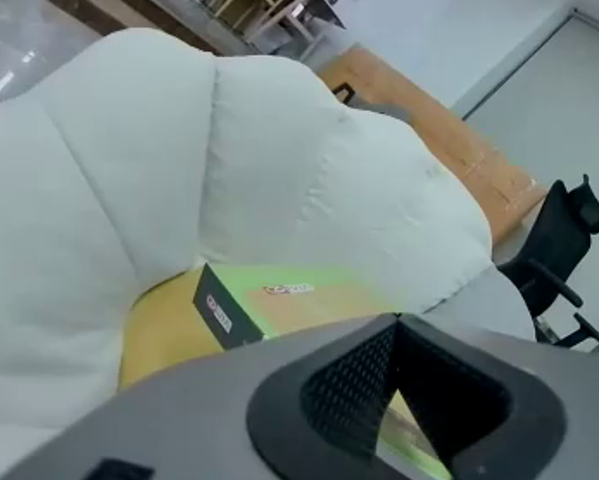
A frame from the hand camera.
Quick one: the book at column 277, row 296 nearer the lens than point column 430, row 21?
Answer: Yes.
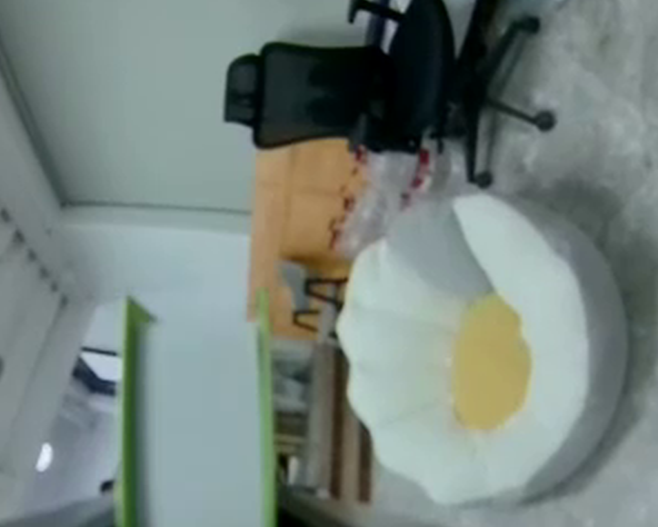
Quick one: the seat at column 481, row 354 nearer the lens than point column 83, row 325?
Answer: Yes.
